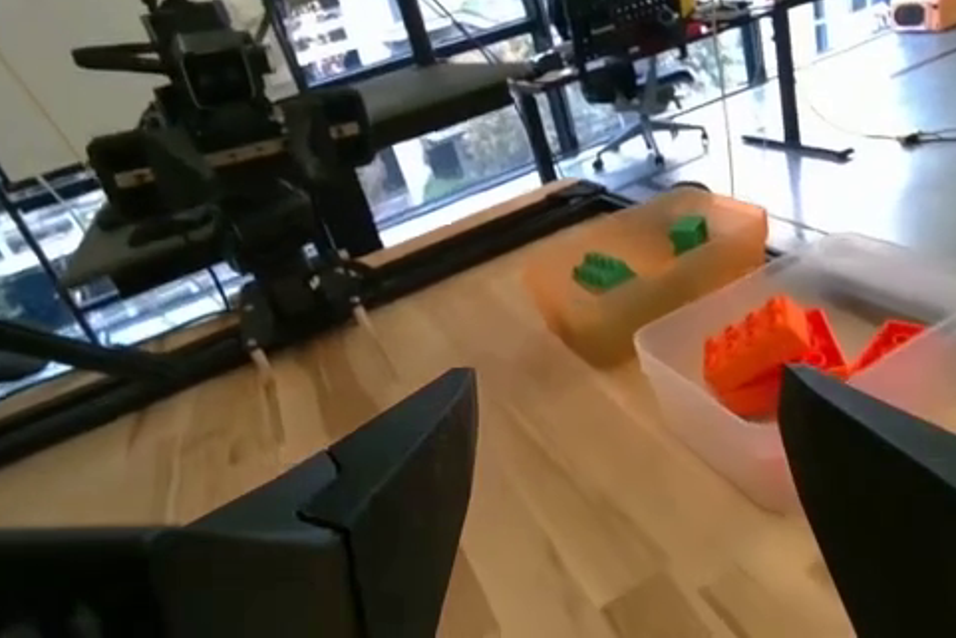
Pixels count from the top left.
Q1. Would the gripper still be short of the block located at (688, 231) after advancing 7 inches in the direction it points?
A1. yes

Q2. How far to the side of the end effector does the block located at (688, 231) lie? (in inches) Reply in plain English.
A2. For the fingers to line up with the block located at (688, 231), the hand should shift 3.2 inches right.

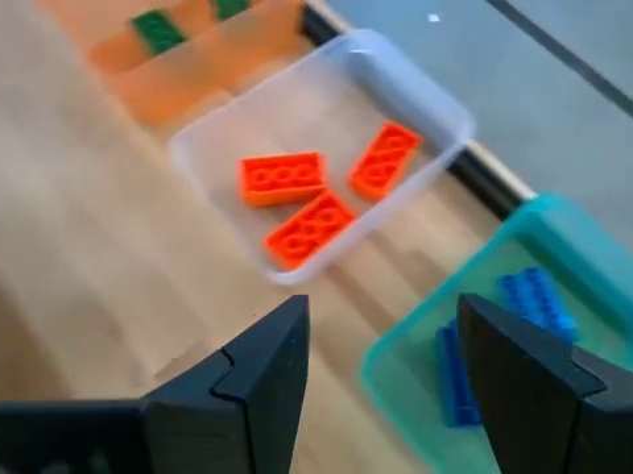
Q3. Would the gripper still be short of the red-orange block located at (323, 217) after advancing 20 inches in the direction it points?
A3. no

Q4. How far to the side of the end effector does the red-orange block located at (323, 217) lie? (in inches) Reply in plain English.
A4. For the fingers to line up with the red-orange block located at (323, 217), the hand should shift 1.2 inches left.

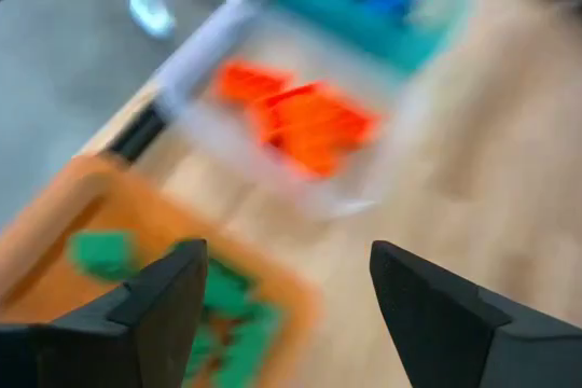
Q5. Would the gripper still be short of the block located at (101, 248) after advancing 2.5 inches in the direction it points?
A5. yes

Q6. How far to the side of the end effector does the block located at (101, 248) lie? (in inches) Reply in plain English.
A6. For the fingers to line up with the block located at (101, 248), the hand should shift 4.1 inches left.

